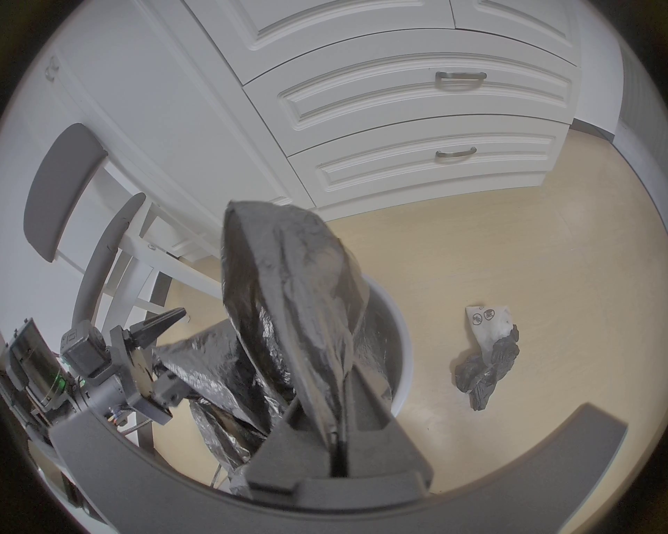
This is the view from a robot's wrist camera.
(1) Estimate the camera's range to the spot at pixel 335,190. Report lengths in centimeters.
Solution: 46.7
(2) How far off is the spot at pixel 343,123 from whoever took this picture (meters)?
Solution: 0.306
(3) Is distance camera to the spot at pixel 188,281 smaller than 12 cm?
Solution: No
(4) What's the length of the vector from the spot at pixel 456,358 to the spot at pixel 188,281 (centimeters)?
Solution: 55.0
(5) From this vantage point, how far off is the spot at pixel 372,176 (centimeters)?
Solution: 42.8
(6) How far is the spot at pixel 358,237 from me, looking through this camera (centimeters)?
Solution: 53.0
